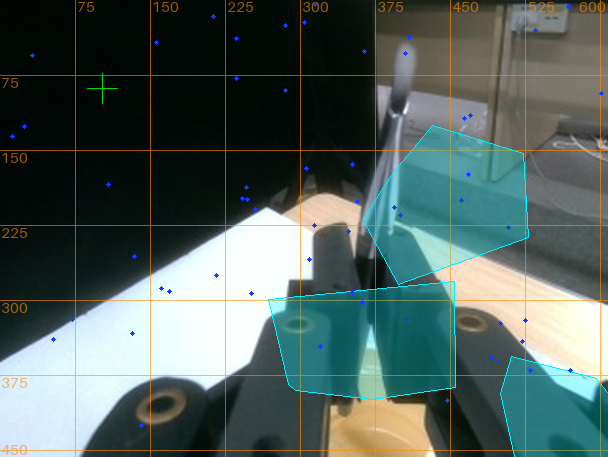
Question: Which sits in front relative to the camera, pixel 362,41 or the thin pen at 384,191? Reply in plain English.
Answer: The thin pen at 384,191 is in front.

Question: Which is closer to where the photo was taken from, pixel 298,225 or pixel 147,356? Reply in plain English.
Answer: Pixel 147,356 is closer to the camera.

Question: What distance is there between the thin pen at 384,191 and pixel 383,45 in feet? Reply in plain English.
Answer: Best guess: 6.6ft.

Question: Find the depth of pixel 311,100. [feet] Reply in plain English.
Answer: Close to 4.5ft.

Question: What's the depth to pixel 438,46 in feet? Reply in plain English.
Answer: Pixel 438,46 sits about 5.5ft away.

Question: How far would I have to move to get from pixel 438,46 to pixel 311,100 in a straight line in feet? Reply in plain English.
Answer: About 2.2ft.

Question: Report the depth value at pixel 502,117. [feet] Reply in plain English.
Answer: It's 5.3ft away.

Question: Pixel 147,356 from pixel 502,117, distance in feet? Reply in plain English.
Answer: About 5.4ft apart.

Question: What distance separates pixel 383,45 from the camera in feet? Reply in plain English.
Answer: 6.1ft or so.

